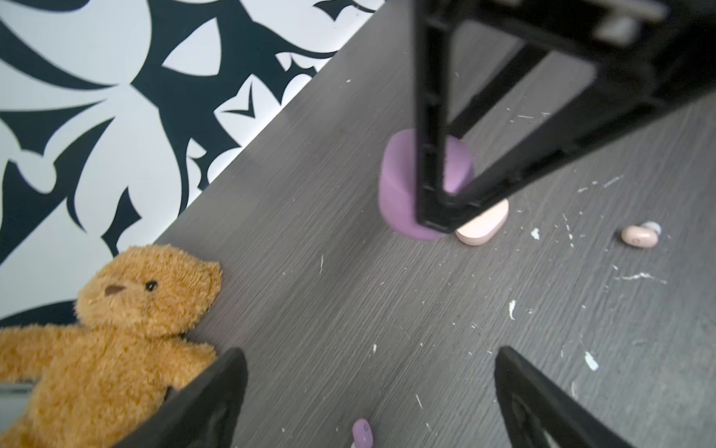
Point (393, 207) or point (655, 364), which one's closer? Answer in JSON.
Answer: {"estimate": "point (393, 207)"}
Point (289, 398) farther than point (646, 372) by (millimetres)? Answer in JSON.
Answer: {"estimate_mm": 93}
Range to point (331, 74) (millimetres)? Answer in JSON.
Answer: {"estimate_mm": 553}
Kindly provide the distance between the lilac earbud at (363, 433) and point (331, 74). (in millimetres) Answer in JSON.
Answer: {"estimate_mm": 577}
Which has the larger depth value, point (658, 359) or point (219, 349)? Answer in JSON.
Answer: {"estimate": "point (219, 349)"}
Can you tell how far the lilac earbud at (363, 433) is from the camera (millimetres)? Answer in JSON.
Answer: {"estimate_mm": 225}
Point (646, 372) and point (219, 349): distance (millimetres)? Answer in JSON.
Answer: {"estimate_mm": 419}
